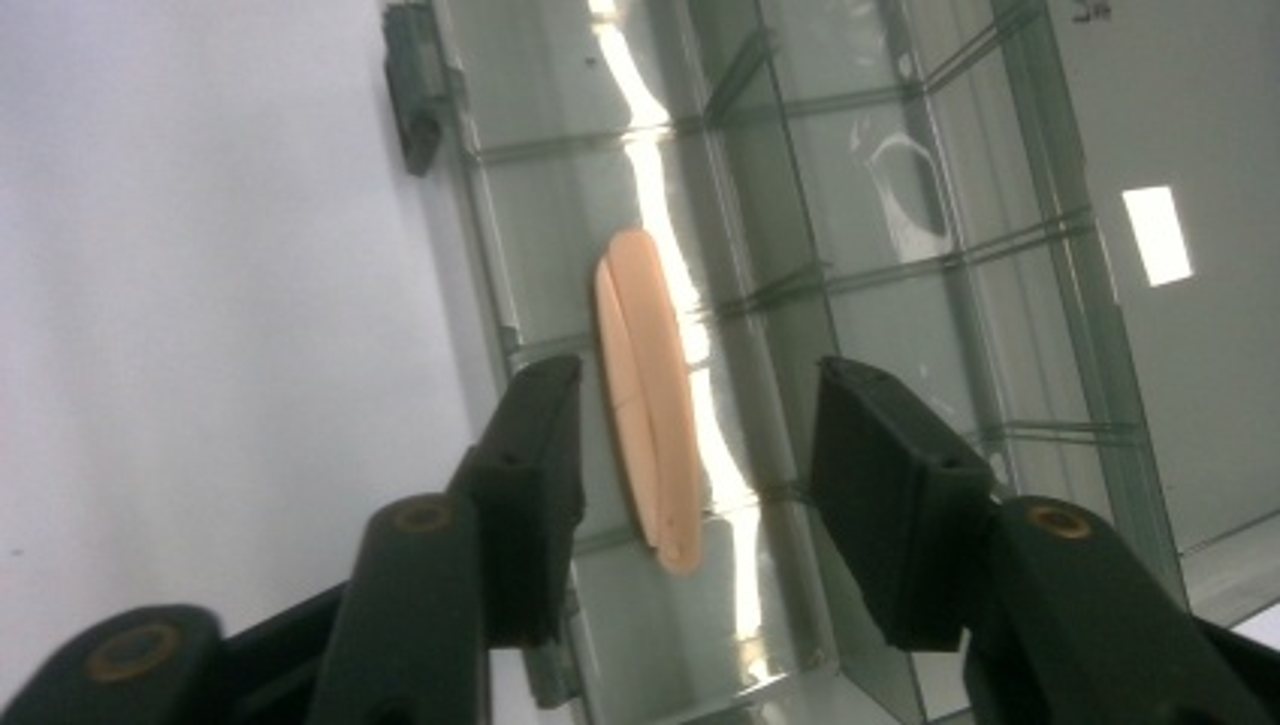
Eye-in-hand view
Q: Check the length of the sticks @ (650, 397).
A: ~8.0 centimetres
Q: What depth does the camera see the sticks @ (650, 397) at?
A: ~15.1 centimetres
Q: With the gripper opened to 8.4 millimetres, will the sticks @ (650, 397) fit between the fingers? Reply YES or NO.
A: NO
